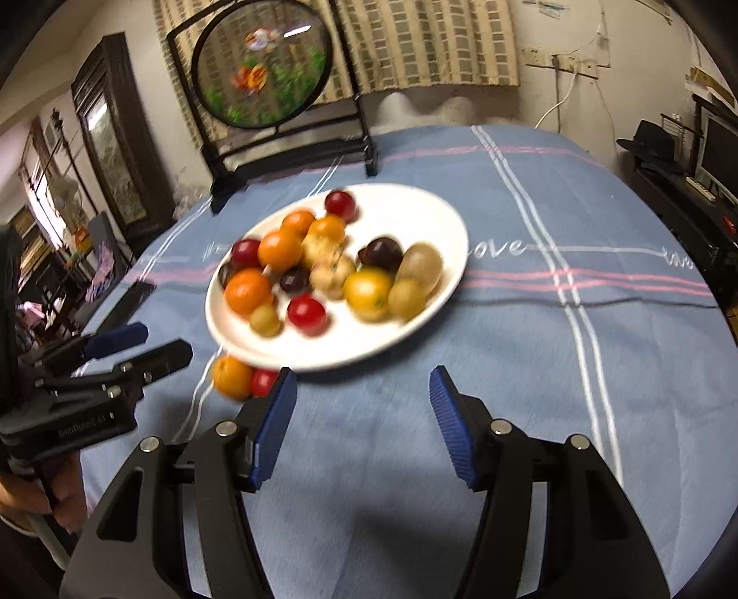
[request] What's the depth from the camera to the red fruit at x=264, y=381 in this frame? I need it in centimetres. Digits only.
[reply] 18.1
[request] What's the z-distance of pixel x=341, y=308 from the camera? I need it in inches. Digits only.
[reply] 9.5
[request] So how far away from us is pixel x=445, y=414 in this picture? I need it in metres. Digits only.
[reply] 0.094
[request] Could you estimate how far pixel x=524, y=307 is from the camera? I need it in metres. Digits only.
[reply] 0.196
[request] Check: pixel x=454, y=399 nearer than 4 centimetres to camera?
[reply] nope
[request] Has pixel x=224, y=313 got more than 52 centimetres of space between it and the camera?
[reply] nope
